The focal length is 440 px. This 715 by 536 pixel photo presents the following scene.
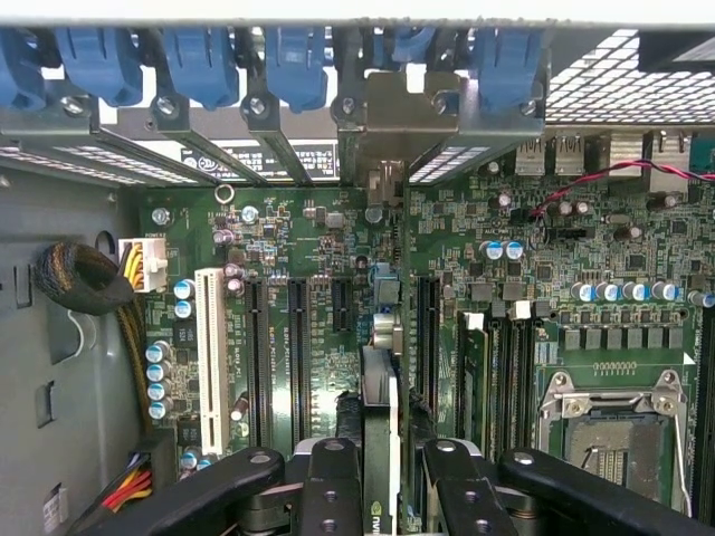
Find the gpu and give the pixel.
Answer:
(380, 413)

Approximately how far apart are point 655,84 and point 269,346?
0.18 metres

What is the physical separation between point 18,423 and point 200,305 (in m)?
0.08

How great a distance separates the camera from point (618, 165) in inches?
6.62

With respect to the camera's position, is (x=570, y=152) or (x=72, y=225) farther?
(x=570, y=152)

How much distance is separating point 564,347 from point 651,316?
4.6 cm

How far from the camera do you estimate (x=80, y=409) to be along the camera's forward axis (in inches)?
6.75

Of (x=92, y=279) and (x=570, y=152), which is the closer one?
(x=92, y=279)

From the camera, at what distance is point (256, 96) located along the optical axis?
0.10 meters

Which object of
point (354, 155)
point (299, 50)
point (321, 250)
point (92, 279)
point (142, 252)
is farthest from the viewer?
point (321, 250)

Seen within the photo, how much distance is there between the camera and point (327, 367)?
0.21m

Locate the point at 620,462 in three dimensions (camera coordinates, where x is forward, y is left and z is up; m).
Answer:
(0.221, -0.134, -0.096)

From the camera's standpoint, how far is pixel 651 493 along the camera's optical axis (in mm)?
223

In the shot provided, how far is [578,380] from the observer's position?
217mm

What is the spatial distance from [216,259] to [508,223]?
140 mm

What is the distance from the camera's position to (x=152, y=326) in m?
0.21

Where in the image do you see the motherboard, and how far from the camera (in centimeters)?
(626, 257), 21.4 centimeters

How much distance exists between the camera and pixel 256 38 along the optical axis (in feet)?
0.30

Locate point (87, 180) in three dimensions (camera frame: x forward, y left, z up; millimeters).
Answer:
(168, 104, 36)
